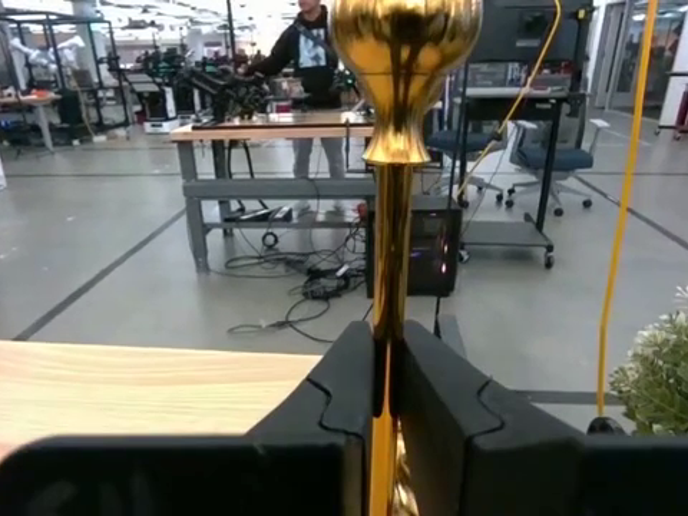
Question: which of the surface at column 76, row 188 and the brass candle stick holder at pixel column 392, row 171 does the camera see from farther away
Answer in a sentence.
Answer: Comparing the surface at column 76, row 188 with the brass candle stick holder at pixel column 392, row 171, the object at greater depth is the surface at column 76, row 188.

Question: need distance the surface at column 123, row 202 to the brass candle stick holder at pixel column 392, row 171
Report lengths in feet. Answer in a sentence.
Answer: The distance of the surface at column 123, row 202 from the brass candle stick holder at pixel column 392, row 171 is about 14.4 ft.

Question: Estimate the true distance between the surface at column 271, row 326 and the surface at column 76, row 93. Report lengths in feet. Answer in a sentence.
Answer: The 3D distance between the surface at column 271, row 326 and the surface at column 76, row 93 comes to 15.7 ft.

Question: How long would a straight line from the surface at column 255, row 136 to the surface at column 76, row 188 be in feet? Answer in a sentence.
Answer: From the surface at column 255, row 136 to the surface at column 76, row 188 it is 10.2 ft.

Question: What's the z-distance of the surface at column 189, row 26 from the camera in feet? Answer in a sentence.
Answer: Measured from the camera, the surface at column 189, row 26 is 16.8 ft away.

Question: Which object has the greater depth, the surface at column 76, row 93 or the surface at column 123, row 202? Answer in a sentence.
Answer: Of the surface at column 76, row 93 and the surface at column 123, row 202, the more remote from the camera is the surface at column 76, row 93.

Question: What depth would a depth sensor at the camera report for the surface at column 271, row 326 in feet? Answer in a sentence.
Answer: The surface at column 271, row 326 sits 7.1 ft from the camera.

Question: how far away is the surface at column 58, row 280 from the camera in this shot
Report lengths in feet. Answer in a sentence.
Answer: The surface at column 58, row 280 lies at roughly 8.6 ft from the camera.

